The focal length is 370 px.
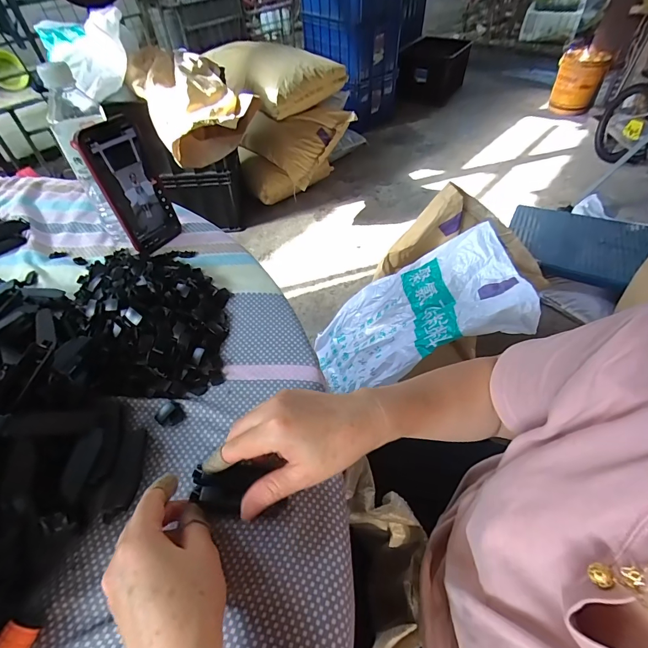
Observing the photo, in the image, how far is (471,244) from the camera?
3.195ft

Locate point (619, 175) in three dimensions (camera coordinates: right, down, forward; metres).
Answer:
(1.676, -0.843, 2.075)

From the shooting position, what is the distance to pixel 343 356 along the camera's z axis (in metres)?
1.22

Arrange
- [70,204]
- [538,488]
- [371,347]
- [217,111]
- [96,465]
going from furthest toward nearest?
[217,111]
[371,347]
[70,204]
[96,465]
[538,488]

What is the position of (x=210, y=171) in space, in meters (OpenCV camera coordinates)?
(-0.535, -0.723, 1.727)

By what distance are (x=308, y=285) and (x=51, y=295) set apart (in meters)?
1.26

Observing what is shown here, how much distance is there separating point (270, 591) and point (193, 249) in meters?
0.43

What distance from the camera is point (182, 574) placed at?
0.21m

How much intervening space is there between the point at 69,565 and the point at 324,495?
197mm

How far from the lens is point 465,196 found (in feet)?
3.53

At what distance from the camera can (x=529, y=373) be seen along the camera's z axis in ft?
1.05

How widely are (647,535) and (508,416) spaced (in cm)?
15.8

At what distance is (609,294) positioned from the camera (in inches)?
52.28

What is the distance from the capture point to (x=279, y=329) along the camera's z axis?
0.42 m

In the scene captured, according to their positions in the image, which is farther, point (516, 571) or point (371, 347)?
point (371, 347)

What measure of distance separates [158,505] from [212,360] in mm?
161

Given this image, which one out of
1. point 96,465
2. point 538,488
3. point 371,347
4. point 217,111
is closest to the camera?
point 538,488

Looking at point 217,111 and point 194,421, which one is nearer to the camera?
point 194,421

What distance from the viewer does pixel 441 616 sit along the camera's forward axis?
389 millimetres

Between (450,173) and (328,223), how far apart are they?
0.94 metres

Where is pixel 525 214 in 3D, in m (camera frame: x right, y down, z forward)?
(0.868, -0.471, 1.574)

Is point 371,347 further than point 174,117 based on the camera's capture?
No

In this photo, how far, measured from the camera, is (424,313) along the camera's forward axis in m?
1.00
